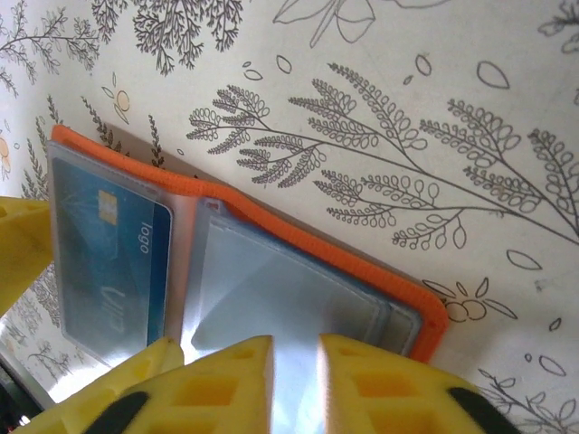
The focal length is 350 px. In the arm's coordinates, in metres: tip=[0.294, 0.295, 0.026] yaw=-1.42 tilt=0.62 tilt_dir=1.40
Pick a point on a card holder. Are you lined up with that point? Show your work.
Card holder: pixel (232, 248)
Spot straight below the gripper: (306, 342)
Error right in the image ~ -0.025 m
Error up in the image ~ 0.024 m
Image right, in the arm's axes = (cos(yaw), sin(yaw)) = (cos(-1.42), sin(-1.42)) = (0.150, -0.989)
Image up, in the arm's axes = (-sin(yaw), cos(yaw)) = (0.989, 0.150)
Move = error right * image right + error up * image up = -0.025 * (0.150, -0.989) + 0.024 * (0.989, 0.150) = (0.020, 0.028) m
Target = tip + move = (0.294, 0.295) + (0.020, 0.028) = (0.314, 0.323) m
Distance to move = sqrt(0.020**2 + 0.028**2) = 0.034 m
Lined up (within 0.02 m)? 0.034 >= 0.02, so no
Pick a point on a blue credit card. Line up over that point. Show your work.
Blue credit card: pixel (113, 231)
Spot straight below the gripper: (306, 342)
Error right in the image ~ -0.072 m
Error up in the image ~ 0.024 m
Image right, in the arm's axes = (cos(yaw), sin(yaw)) = (cos(-1.42), sin(-1.42)) = (0.150, -0.989)
Image up, in the arm's axes = (-sin(yaw), cos(yaw)) = (0.989, 0.150)
Move = error right * image right + error up * image up = -0.072 * (0.150, -0.989) + 0.024 * (0.989, 0.150) = (0.013, 0.075) m
Target = tip + move = (0.294, 0.295) + (0.013, 0.075) = (0.307, 0.370) m
Distance to move = sqrt(0.013**2 + 0.075**2) = 0.076 m
Lined up to begin with (within 0.02 m)? 0.076 >= 0.02, so no
